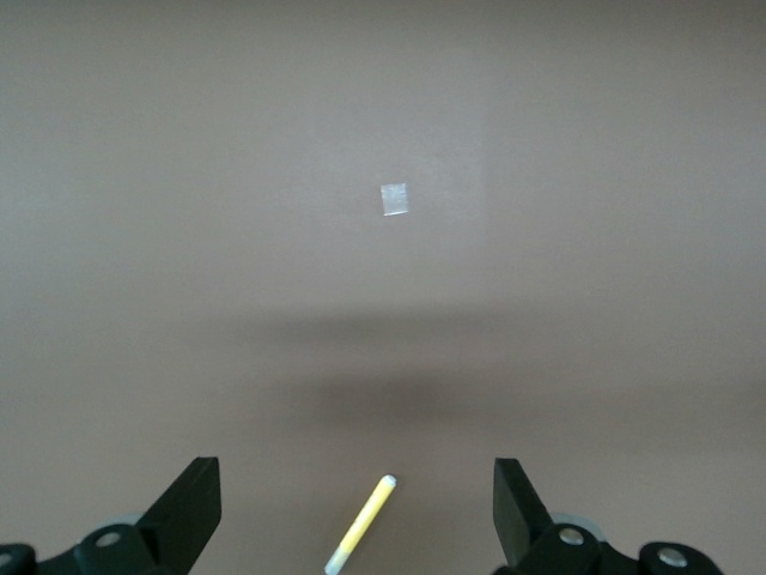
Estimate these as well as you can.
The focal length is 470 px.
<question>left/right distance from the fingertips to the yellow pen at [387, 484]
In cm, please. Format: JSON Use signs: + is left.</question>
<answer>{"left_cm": -1.0}</answer>
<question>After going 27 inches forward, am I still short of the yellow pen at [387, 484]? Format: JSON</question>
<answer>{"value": false}</answer>
